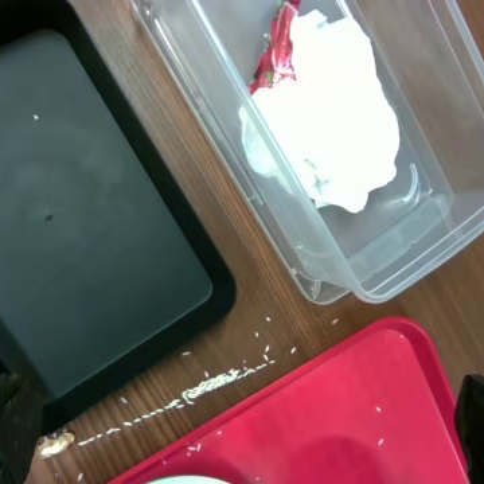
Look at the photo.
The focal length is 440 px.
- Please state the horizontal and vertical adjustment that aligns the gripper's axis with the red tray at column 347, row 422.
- Right 9.3 cm and down 25.6 cm
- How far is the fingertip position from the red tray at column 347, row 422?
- 34.9 cm
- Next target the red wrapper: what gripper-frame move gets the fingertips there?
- Right 2.4 cm, up 4.3 cm and forward 31.7 cm
